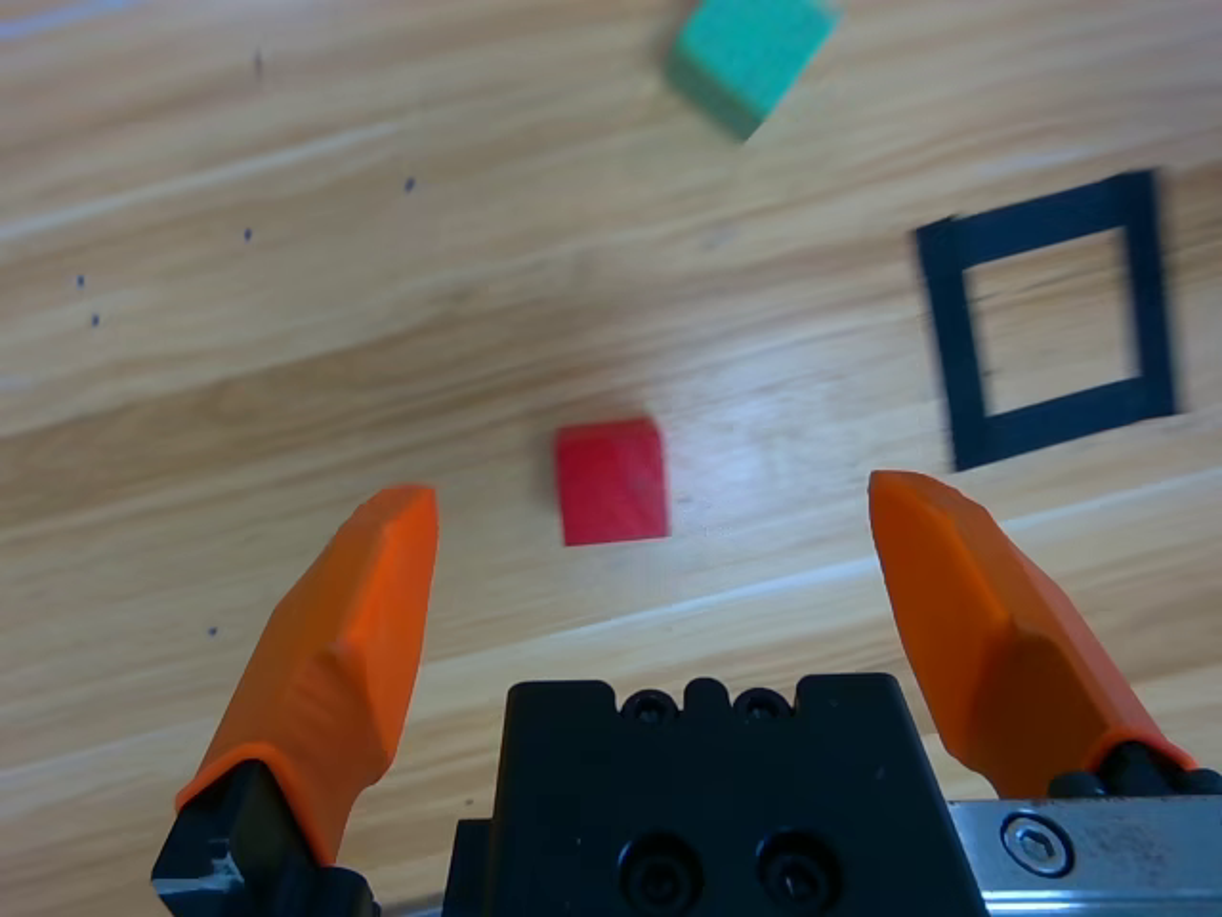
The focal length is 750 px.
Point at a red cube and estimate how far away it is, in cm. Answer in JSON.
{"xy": [611, 482], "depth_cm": 27.4}
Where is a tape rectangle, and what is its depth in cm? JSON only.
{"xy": [949, 344], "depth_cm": 31.0}
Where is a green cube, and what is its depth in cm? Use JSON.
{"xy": [749, 52], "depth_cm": 24.9}
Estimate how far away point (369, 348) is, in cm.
30.4
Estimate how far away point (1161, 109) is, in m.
0.30
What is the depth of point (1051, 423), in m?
0.32
